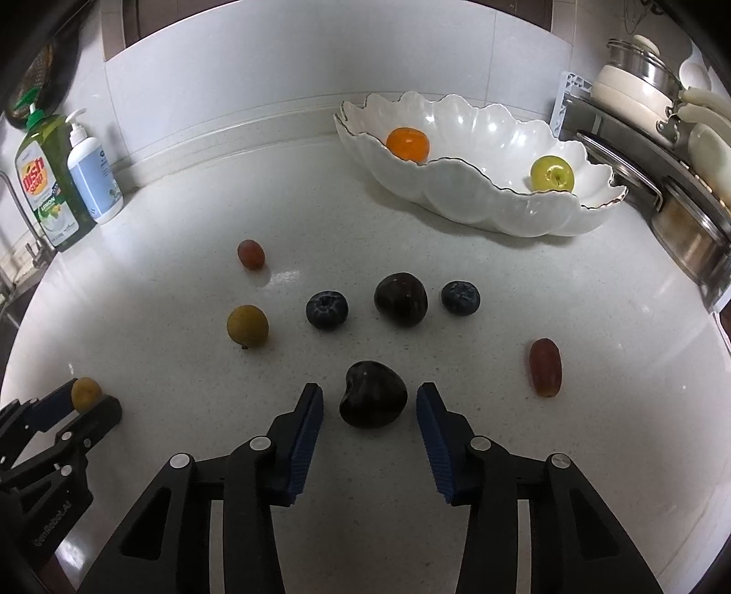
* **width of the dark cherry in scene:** 2.5 cm
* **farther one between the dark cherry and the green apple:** The green apple
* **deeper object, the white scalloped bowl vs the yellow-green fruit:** The white scalloped bowl
